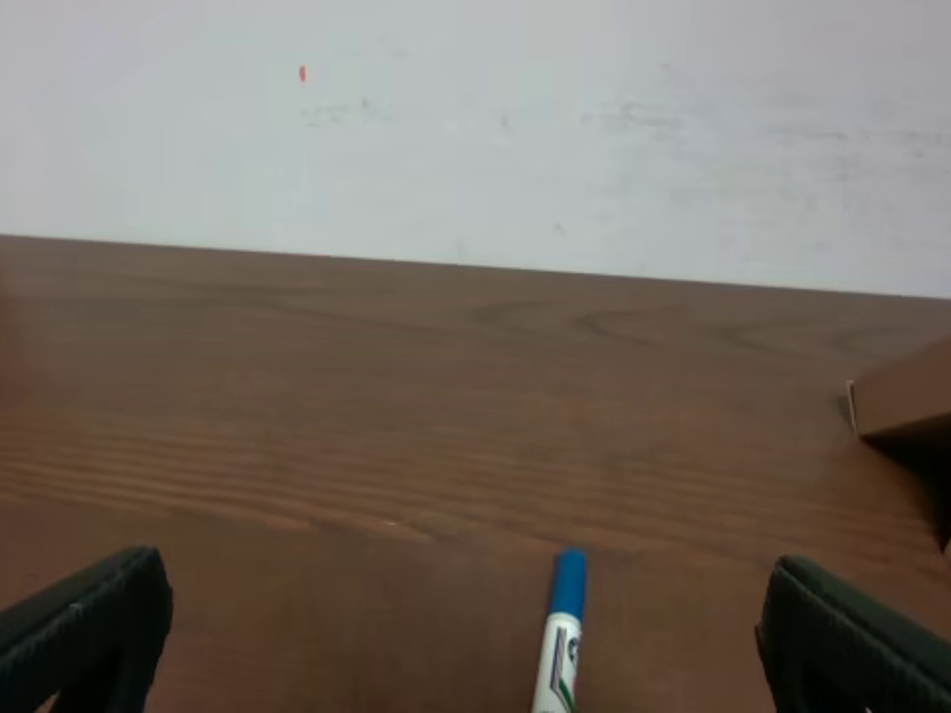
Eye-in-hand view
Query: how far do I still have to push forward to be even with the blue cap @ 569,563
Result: roughly 16.0 cm
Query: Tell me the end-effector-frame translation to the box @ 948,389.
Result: 24.9 cm right, 8.6 cm down, 21.6 cm forward
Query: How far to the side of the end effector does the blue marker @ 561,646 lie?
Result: 4.0 cm right
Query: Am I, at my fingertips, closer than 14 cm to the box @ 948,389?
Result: no
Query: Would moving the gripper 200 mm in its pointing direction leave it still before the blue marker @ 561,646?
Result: no
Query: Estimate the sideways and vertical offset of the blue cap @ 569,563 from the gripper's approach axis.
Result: 5.1 cm right, 14.9 cm down
